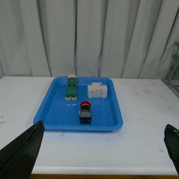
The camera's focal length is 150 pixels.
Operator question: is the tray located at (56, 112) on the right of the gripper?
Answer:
no
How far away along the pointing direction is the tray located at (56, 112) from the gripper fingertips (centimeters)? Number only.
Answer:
33.6
